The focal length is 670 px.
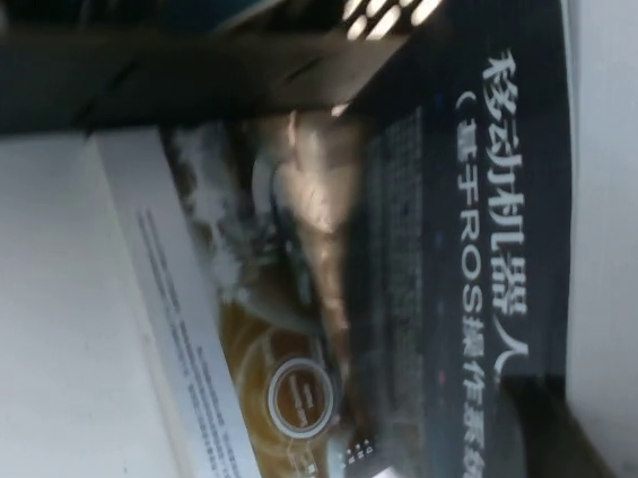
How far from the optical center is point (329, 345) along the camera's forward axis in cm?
34.7

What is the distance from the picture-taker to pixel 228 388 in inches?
12.08

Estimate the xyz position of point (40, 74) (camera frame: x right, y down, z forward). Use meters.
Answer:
(-0.092, -0.054, 0.226)

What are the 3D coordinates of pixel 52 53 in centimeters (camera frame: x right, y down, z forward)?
(-8.2, -5.7, 21.2)

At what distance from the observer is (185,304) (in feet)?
1.001

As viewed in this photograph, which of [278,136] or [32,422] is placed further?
[278,136]

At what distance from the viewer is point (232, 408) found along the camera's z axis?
0.305 metres

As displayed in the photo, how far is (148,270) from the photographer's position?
0.975 feet

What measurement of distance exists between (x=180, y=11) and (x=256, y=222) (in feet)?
0.373

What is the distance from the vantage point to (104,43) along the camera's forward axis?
0.214 metres

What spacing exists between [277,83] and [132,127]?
68 millimetres

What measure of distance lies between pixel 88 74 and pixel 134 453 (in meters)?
0.154

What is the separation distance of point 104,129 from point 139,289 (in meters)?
0.073

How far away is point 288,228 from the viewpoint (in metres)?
0.347

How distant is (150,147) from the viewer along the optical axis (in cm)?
31.1
